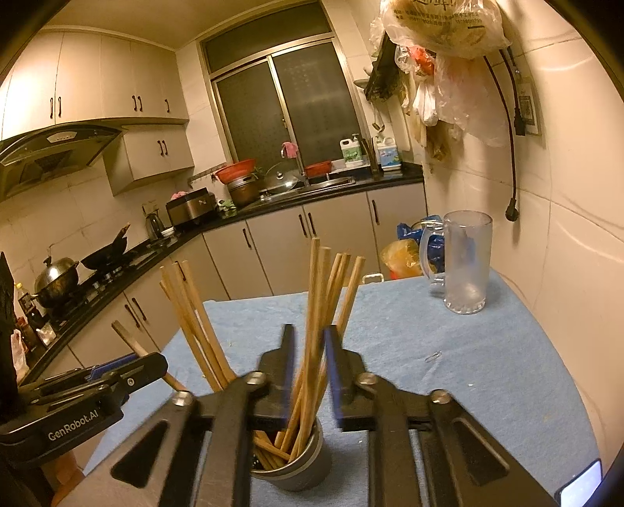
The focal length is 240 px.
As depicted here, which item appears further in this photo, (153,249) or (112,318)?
(153,249)

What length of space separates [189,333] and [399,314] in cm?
32.0

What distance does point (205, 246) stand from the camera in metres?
1.512

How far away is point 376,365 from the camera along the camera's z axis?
293 millimetres

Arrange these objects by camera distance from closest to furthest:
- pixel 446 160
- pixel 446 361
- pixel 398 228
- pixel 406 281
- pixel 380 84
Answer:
pixel 446 361 → pixel 406 281 → pixel 446 160 → pixel 398 228 → pixel 380 84

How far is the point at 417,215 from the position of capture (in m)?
1.236

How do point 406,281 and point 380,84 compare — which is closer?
point 406,281

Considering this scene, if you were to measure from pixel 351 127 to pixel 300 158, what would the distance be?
475mm

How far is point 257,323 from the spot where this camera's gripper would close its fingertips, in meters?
0.344

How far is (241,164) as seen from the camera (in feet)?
5.191

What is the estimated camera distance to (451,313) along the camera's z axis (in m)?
0.332

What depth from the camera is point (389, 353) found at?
305 mm

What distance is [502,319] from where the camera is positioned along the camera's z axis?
0.897 ft

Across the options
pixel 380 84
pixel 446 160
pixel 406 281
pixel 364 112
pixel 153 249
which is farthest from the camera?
pixel 364 112

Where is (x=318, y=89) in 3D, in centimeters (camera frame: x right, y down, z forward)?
(9.1, -141.8, 149.5)

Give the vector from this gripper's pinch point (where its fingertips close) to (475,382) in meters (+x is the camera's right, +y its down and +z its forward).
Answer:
(0.202, 0.100, 0.084)

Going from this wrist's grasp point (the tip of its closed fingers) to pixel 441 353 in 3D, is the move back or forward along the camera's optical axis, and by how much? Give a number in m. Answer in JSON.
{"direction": "forward", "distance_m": 0.143}

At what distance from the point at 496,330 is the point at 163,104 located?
85.63 inches

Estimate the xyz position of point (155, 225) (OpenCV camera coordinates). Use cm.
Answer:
(-113.3, -32.9, 151.1)

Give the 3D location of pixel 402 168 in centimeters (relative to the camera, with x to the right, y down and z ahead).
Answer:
(65.6, -69.2, 144.7)

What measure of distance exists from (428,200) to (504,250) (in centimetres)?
75.9

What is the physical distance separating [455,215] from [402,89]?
1.014 meters

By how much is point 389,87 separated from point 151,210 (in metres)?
1.925

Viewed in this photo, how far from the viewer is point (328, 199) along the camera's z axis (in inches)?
50.43

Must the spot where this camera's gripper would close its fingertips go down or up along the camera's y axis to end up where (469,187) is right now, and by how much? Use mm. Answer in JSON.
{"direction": "up", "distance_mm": 313}

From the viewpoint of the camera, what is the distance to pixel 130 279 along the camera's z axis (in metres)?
0.902
